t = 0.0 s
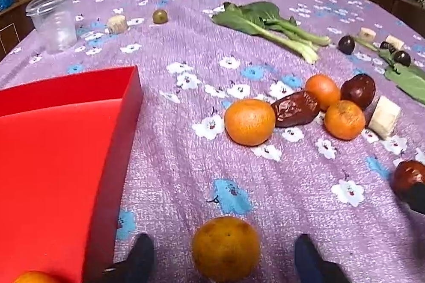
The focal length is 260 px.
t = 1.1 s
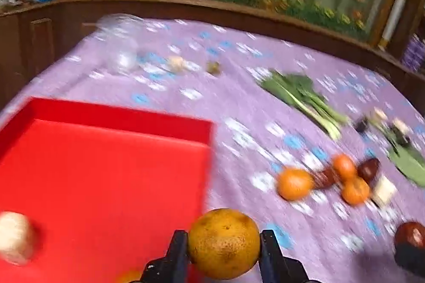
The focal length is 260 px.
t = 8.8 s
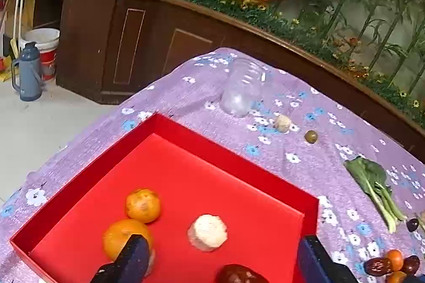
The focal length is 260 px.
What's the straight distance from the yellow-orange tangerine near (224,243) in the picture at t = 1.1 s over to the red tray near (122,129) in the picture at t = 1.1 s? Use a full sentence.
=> The straight-line distance between the yellow-orange tangerine near (224,243) in the picture at t = 1.1 s and the red tray near (122,129) in the picture at t = 1.1 s is 0.225 m.
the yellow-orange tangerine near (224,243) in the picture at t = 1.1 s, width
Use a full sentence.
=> The width of the yellow-orange tangerine near (224,243) in the picture at t = 1.1 s is 0.029 m.
